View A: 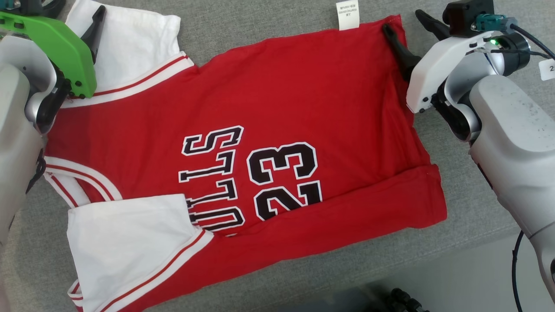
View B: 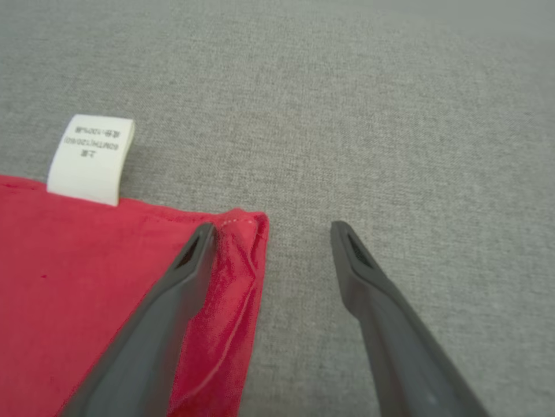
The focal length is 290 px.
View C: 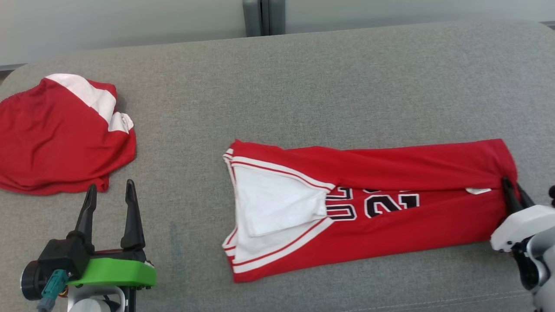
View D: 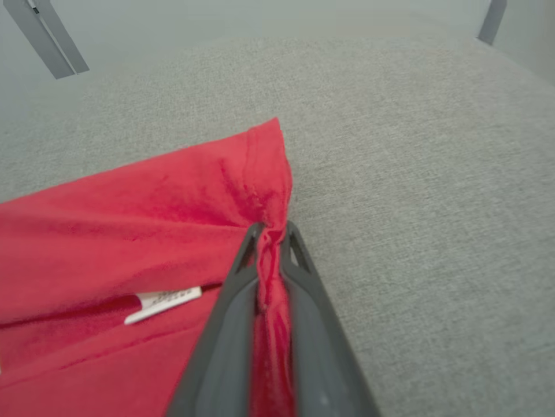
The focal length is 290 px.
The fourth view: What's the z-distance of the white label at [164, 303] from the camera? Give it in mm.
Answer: 118mm.
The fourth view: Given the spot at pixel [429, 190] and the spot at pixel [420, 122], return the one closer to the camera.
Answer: The spot at pixel [429, 190].
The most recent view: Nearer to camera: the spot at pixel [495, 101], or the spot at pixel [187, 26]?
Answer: The spot at pixel [495, 101].
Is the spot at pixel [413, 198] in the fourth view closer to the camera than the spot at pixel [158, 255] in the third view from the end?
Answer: Nope.
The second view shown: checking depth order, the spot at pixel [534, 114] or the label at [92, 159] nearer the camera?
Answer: The label at [92, 159].
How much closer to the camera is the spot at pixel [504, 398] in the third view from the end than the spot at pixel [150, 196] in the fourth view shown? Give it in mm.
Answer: 50mm.
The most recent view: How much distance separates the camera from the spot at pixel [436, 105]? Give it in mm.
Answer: 202mm.
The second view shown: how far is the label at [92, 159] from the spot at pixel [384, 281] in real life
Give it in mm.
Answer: 103mm.
